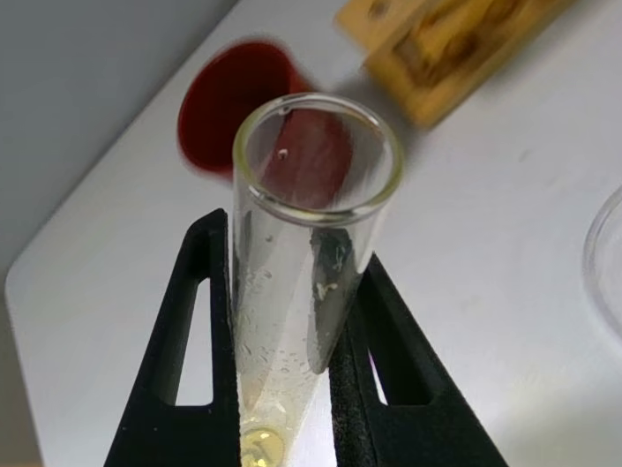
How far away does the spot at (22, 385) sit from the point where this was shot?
71.1 centimeters
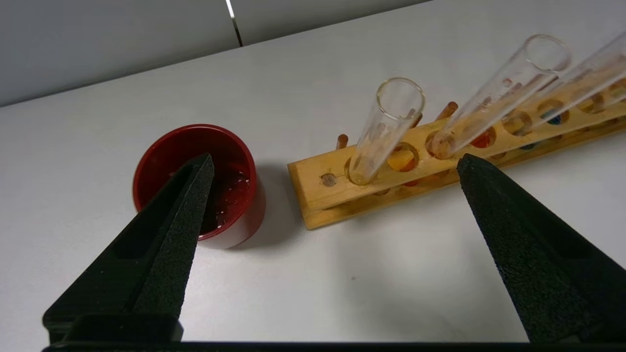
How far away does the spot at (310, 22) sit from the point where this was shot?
35.6 centimeters
